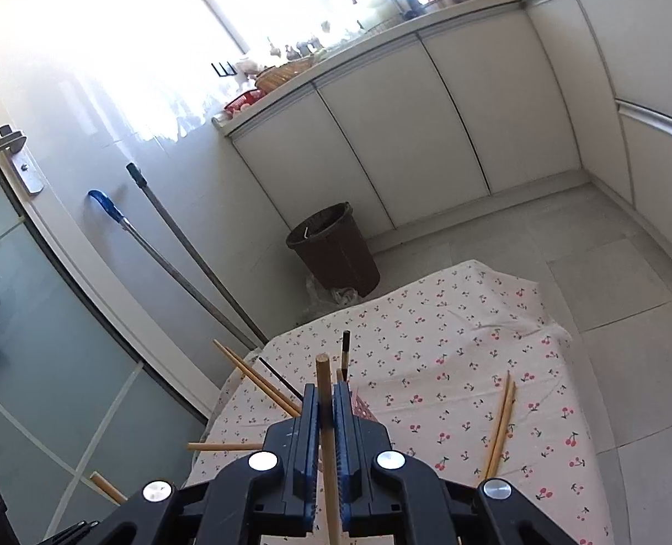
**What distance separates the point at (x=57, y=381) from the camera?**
Estimated at 39.1 cm.

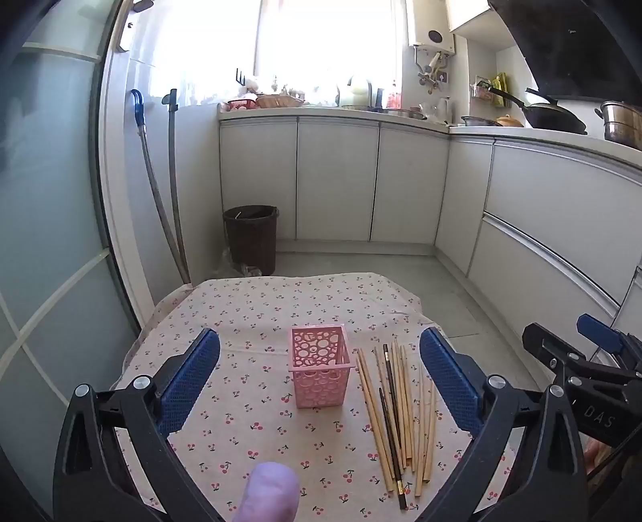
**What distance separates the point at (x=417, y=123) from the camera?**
Estimated at 104.2 cm.

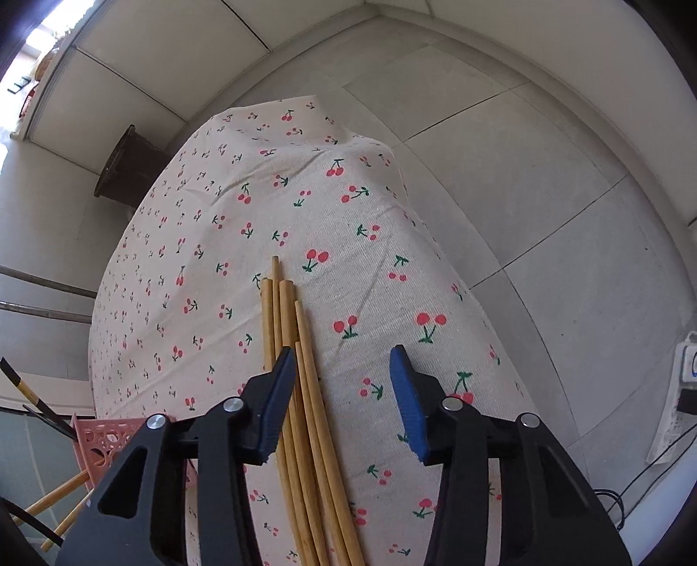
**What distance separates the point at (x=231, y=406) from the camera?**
Estimated at 7.4 cm.

